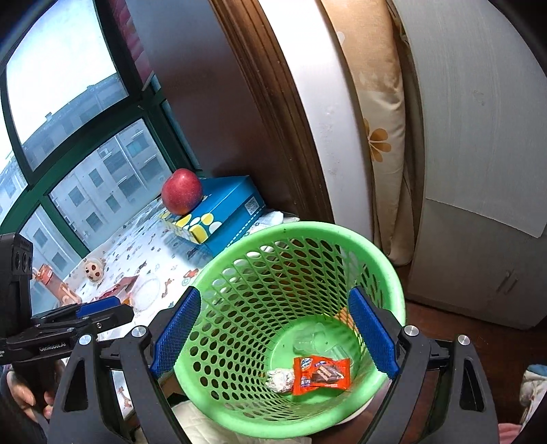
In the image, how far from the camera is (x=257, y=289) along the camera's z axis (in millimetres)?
352

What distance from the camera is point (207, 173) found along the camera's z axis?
530mm

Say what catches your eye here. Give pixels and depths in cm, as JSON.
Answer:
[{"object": "orange snack wrapper", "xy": [321, 375], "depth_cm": 28.6}]

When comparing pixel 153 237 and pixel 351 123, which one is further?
pixel 153 237

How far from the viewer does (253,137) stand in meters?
0.325

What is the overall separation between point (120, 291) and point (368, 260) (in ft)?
1.719

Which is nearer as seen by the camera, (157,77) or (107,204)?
(157,77)

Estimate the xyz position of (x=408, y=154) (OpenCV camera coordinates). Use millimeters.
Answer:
(444, -255, 550)

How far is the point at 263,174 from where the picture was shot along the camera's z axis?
1.237ft

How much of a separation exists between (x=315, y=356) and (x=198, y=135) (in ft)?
1.711

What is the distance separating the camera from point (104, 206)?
0.707m

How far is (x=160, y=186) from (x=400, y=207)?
1035mm

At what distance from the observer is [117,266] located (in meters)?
0.572

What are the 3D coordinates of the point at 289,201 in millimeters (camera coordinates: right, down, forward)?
(31, -58, 388)

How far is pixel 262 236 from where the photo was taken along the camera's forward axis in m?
0.312

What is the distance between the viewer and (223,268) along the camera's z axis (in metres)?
0.306

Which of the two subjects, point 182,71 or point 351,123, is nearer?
point 182,71

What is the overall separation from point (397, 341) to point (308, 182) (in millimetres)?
339
